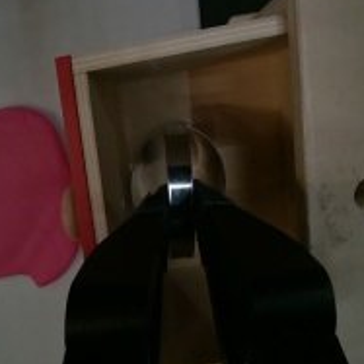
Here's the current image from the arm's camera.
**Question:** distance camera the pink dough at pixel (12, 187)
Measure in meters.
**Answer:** About 0.194 meters.

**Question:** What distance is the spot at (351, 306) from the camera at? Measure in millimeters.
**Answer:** Estimated at 119 millimeters.

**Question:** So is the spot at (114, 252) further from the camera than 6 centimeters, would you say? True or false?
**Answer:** True.

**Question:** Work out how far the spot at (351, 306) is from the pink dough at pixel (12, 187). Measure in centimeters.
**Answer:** 19.4 centimeters

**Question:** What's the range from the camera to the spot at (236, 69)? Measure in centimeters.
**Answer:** I'd say 19.4 centimeters.

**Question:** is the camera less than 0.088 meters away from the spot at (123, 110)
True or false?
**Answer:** False.

